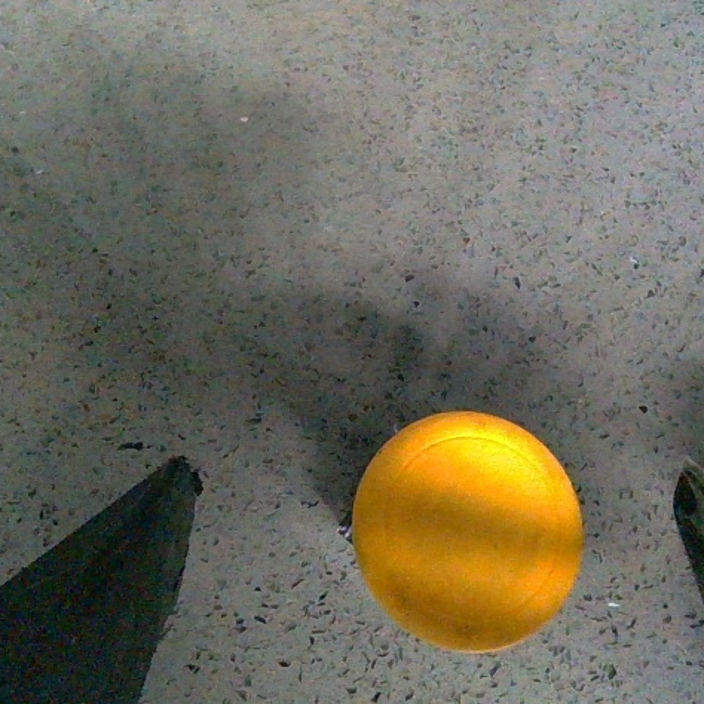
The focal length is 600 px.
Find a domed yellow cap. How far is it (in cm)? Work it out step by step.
Pixel: (467, 510)
Edge pixels: (389, 440), (545, 621)
Span in pixels = sqrt((545 - 389)**2 + (621 - 440)**2) = 239 px
Actual span ~ 3.7 cm
Distance from the camera = focal length * actual span / span in pixels = 600 * 3.7 / 239 = 9.3 cm
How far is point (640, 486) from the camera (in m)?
0.17
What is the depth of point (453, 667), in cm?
15.5
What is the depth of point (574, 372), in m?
0.18
